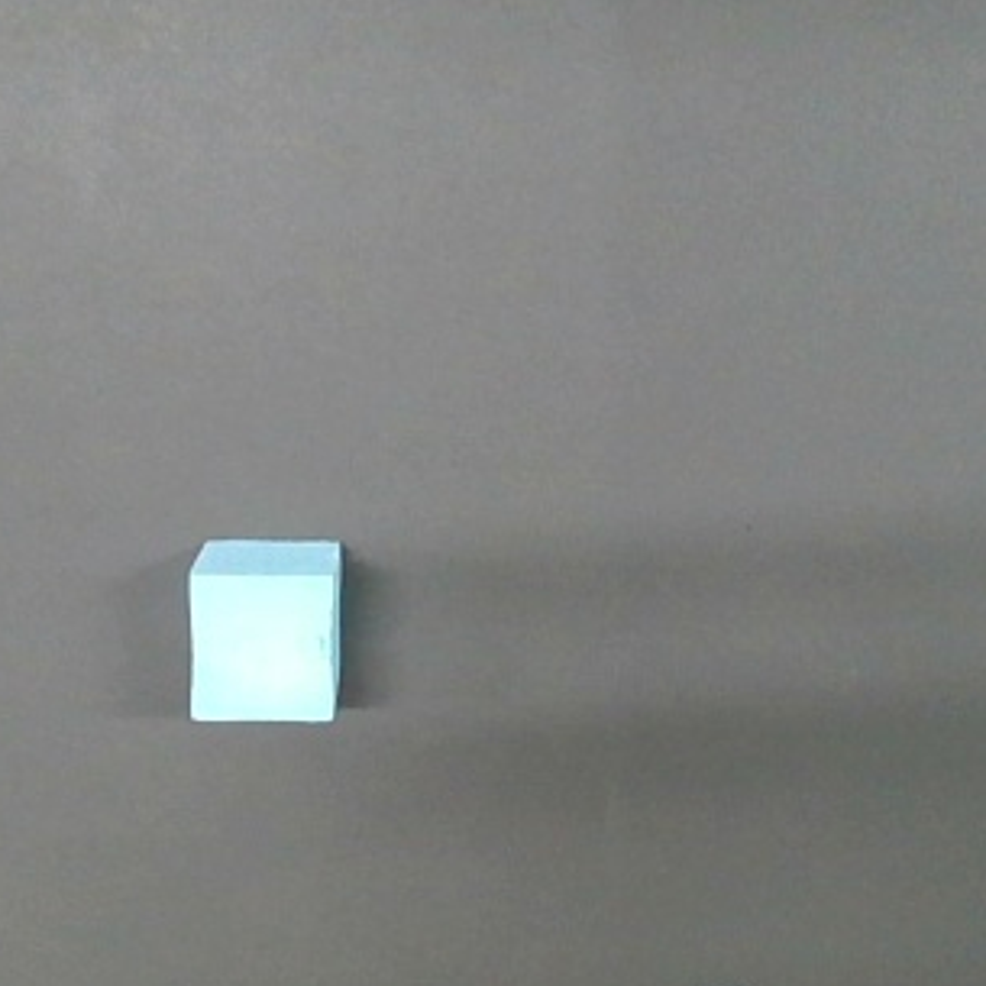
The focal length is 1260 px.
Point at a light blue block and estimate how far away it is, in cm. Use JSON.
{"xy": [263, 596], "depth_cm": 49.5}
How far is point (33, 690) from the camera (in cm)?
56.8
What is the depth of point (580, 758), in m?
0.577
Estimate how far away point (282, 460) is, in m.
0.541
